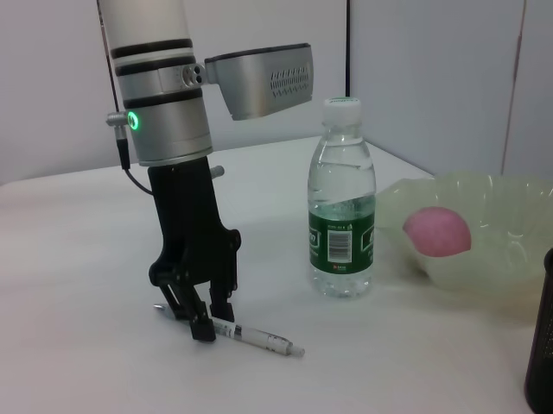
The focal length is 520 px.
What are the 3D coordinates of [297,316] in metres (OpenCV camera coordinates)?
(0.014, 0.097, 0.468)

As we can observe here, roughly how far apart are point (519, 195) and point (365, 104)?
16.18 inches

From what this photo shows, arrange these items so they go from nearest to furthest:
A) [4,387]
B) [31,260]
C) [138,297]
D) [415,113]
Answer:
[4,387] < [138,297] < [31,260] < [415,113]

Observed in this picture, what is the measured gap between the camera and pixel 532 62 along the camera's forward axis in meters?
0.559

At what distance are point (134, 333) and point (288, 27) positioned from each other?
2.013 ft

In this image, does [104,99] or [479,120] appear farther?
[104,99]

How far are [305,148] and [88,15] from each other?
1.316 feet

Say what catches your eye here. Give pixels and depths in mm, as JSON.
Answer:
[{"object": "bottle", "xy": [340, 207], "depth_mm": 446}, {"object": "pink peach", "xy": [438, 230], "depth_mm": 494}, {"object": "fruit plate", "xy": [510, 216], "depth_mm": 579}]

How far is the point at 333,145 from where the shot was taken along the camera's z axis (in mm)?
437

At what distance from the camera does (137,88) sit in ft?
1.176

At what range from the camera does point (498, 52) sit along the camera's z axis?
1.977 ft

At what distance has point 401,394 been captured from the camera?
378 mm

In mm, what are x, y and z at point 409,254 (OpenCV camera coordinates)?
(121, 45, 502)

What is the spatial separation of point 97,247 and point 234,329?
0.243 m

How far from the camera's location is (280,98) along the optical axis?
37.5 centimetres

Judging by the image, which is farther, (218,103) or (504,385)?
(218,103)

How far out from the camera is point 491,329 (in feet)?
1.447

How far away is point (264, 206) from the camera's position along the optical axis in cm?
69.6
